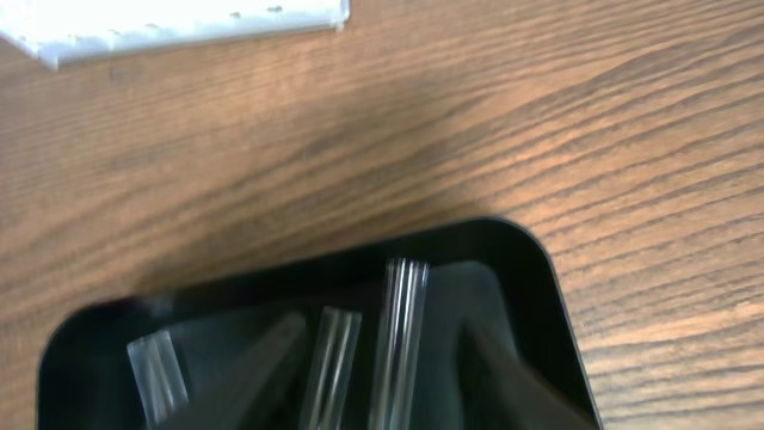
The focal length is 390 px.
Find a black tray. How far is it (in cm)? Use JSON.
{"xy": [543, 287], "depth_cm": 13.9}
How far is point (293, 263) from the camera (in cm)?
14.5
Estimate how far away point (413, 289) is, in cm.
17.2
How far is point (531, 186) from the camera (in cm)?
18.1
